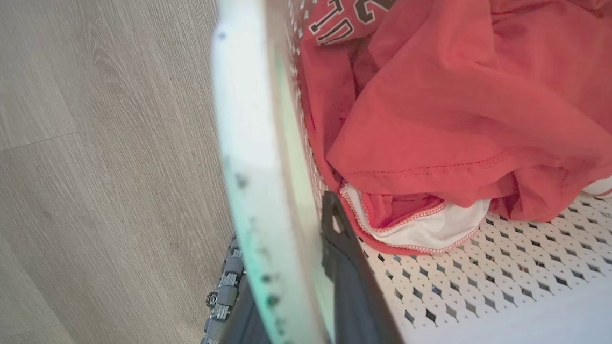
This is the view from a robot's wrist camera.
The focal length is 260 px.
Question: What is the direct line distance between point <49, 17> and point <187, 306> (centimetres)? Answer in JSON.
Answer: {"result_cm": 48}

Question: What is the direct line distance between point <477, 136> and point <73, 279> (centimetres)? Answer in JSON.
Answer: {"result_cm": 62}

Question: What is the direct line distance between point <143, 250> and point <125, 33> (centimetres)? Answer in JSON.
Answer: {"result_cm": 33}

Question: Camera-to-point <73, 279> range (centimetres)? Answer in JSON.
Answer: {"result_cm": 45}

Question: I'd like the distance from the camera to point <125, 33>. I need it in centimetres. Answer in JSON.
Answer: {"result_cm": 34}

Question: Which sits closer to the camera, point <187, 306> or point <477, 136>, in this frame? Answer in JSON.
Answer: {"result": "point <477, 136>"}

